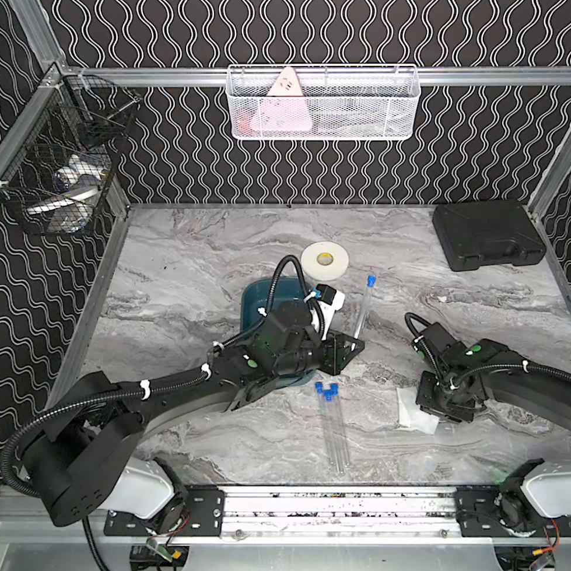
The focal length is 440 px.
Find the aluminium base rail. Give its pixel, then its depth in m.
(168, 511), 0.651 m
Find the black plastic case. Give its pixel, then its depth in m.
(474, 234), 1.110 m
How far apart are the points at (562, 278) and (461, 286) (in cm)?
29.9
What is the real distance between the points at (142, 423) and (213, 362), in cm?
13.7
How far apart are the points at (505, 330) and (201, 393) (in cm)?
73.9
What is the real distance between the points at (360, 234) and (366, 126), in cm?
34.1
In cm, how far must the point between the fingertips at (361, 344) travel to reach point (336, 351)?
10.8
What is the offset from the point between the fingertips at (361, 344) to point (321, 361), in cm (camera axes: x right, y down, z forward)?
-7.7, 1.1, -8.2
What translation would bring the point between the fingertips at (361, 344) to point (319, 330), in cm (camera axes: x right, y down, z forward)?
-8.2, -4.4, -10.2
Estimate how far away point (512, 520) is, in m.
0.676
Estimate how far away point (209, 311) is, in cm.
102.3
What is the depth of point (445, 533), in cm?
74.1
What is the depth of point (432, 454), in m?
0.824
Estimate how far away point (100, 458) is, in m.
0.429
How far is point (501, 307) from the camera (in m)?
1.033
